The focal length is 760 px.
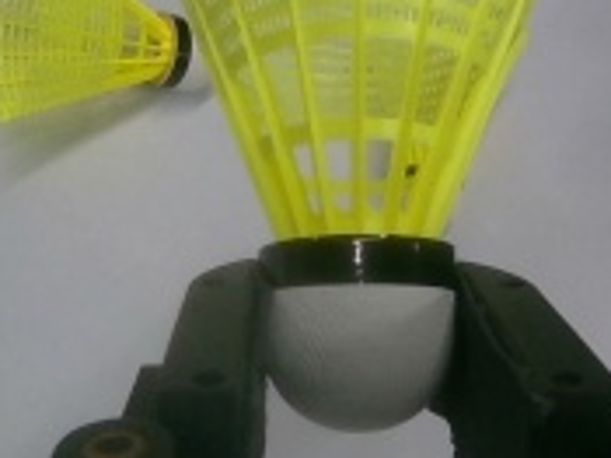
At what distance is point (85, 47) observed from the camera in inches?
9.49

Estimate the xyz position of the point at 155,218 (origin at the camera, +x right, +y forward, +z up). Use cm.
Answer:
(-5.4, 27.1, 0.3)

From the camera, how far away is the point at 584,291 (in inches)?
13.06

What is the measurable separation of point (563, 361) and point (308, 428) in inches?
7.68

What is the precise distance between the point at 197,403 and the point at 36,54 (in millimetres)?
180

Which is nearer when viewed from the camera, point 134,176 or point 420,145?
point 420,145

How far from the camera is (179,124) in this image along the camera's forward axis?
288mm

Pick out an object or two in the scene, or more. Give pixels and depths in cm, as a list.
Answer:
- yellow shuttlecock [364,54]: 8.9 cm

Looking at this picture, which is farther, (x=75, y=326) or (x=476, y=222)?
(x=476, y=222)

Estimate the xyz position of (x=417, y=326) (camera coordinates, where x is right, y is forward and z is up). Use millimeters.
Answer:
(14, 95, -12)

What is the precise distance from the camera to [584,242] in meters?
0.342

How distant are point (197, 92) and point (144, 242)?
2.61 inches

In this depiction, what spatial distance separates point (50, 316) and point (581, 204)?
0.237 m

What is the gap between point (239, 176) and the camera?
0.950 ft

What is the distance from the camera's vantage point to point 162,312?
0.260 m

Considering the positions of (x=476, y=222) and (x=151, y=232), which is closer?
(x=151, y=232)

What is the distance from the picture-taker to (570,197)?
1.142 ft

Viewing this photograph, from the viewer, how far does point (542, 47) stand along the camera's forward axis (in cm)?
37.5
